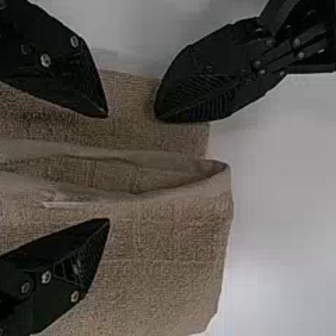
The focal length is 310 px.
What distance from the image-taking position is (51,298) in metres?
0.145

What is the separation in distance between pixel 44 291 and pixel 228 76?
159 millimetres

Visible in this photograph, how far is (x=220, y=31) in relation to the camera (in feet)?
0.654

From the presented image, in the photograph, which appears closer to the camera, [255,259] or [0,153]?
[0,153]

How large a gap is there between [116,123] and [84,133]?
23 mm

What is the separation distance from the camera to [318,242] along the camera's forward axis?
34.0cm

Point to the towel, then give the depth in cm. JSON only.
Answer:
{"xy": [161, 244], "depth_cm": 23.0}

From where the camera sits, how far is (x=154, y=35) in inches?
9.10

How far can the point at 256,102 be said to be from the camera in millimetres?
267

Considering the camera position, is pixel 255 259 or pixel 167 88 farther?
pixel 255 259

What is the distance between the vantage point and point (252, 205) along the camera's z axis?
299 millimetres

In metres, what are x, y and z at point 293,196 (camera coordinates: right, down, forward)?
(0.134, 0.031, 0.309)

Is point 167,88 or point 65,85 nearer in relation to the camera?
point 65,85

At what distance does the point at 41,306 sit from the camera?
0.140m

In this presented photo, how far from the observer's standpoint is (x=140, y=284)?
23.2cm

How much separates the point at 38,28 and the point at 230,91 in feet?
0.398

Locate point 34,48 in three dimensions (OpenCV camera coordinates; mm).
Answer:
(-58, -53, 144)

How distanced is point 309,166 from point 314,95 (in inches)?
2.89
